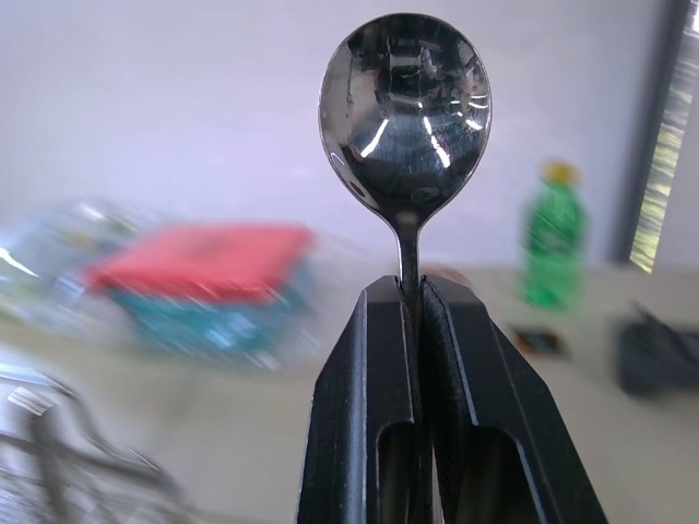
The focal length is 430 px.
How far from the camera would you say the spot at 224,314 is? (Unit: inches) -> 17.9in.
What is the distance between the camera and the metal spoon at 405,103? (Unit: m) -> 0.106m.
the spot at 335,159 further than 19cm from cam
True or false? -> False.
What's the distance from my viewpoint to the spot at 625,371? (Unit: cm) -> 36.8cm.
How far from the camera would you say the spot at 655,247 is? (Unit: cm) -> 75.3cm.
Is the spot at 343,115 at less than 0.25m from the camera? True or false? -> True.
